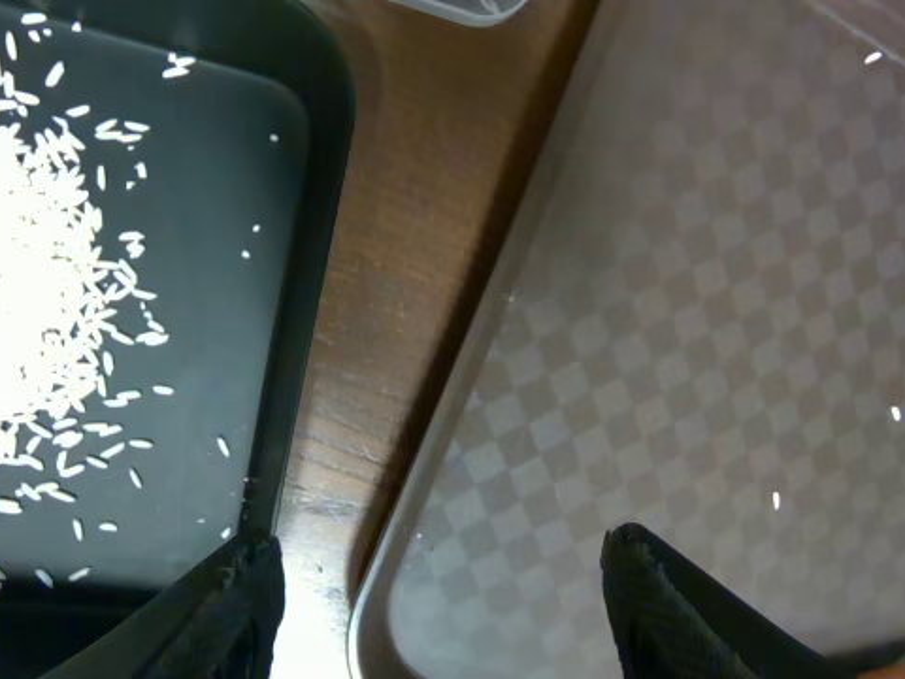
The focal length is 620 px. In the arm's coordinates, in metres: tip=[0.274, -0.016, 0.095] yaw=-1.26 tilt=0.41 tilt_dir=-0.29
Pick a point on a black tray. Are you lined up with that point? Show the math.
Black tray: pixel (238, 178)
Spot straight below the gripper: (356, 406)
Gap right in the image ≈ -0.034 m
Gap up in the image ≈ 0.070 m
Image right, in the arm's axes = (cos(yaw), sin(yaw)) = (cos(-1.26), sin(-1.26)) = (0.306, -0.952)
Image up, in the arm's axes = (-sin(yaw), cos(yaw)) = (0.952, 0.306)
Move = gap right × image right + gap up × image up = -0.034 × (0.306, -0.952) + 0.070 × (0.952, 0.306) = (0.056, 0.054) m
Target = tip + move = (0.274, -0.016) + (0.056, 0.054) = (0.330, 0.038) m
Length of the move = √(0.056² + 0.054²) = 0.078 m
Lined up (within 0.02 m)? 0.078 ≥ 0.02, so no
